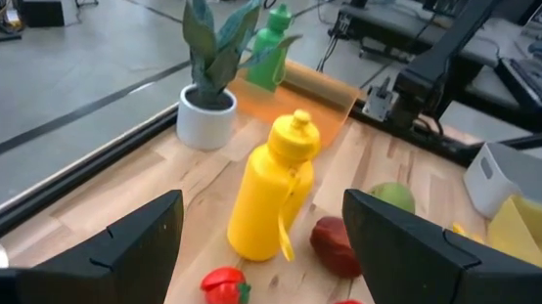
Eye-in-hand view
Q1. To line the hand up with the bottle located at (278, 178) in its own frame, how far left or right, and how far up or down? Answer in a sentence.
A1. Move the gripper 2.9 cm right and 7.8 cm down.

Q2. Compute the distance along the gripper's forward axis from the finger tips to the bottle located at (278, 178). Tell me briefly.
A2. Around 18.0 cm forward.

